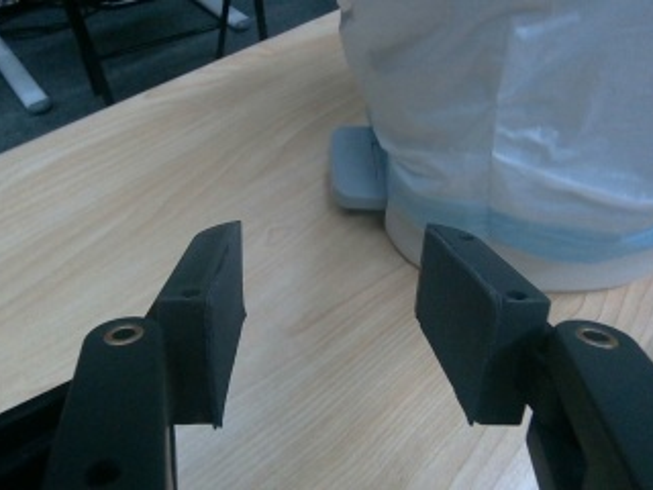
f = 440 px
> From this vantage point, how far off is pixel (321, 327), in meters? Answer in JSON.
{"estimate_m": 0.243}
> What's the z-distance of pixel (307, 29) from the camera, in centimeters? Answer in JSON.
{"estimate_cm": 43.3}
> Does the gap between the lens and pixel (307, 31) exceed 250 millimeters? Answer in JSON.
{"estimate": true}
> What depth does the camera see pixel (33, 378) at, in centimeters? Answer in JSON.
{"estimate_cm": 21.3}
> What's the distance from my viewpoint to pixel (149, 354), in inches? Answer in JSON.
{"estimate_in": 2.5}
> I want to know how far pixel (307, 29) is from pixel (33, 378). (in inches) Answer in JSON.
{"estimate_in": 14.9}
